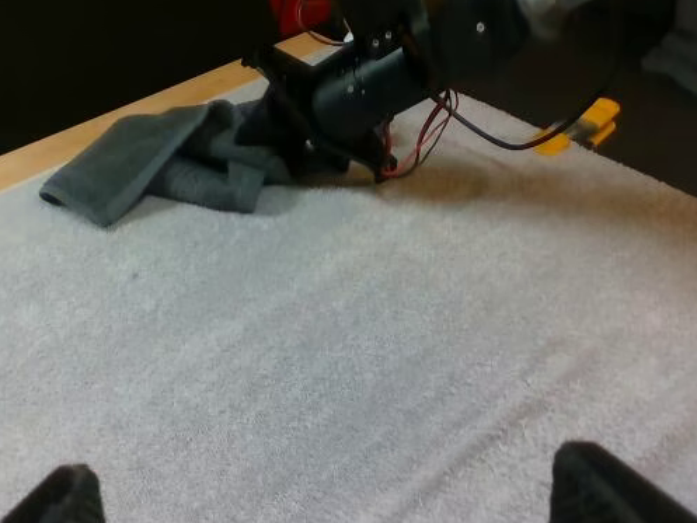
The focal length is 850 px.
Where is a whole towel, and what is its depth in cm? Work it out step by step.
Pixel: (181, 153)
Edge pixels: (54, 173), (275, 153)
Apparent span = √((275 - 54)² + (173 - 153)²) = 222 px
Real span ≈ 17.7 cm
Distance = focal length · real span / apparent span = 850 · 17.7 / 222 = 67.8 cm
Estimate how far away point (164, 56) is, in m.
1.29
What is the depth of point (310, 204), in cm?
66.8
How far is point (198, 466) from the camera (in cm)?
48.3
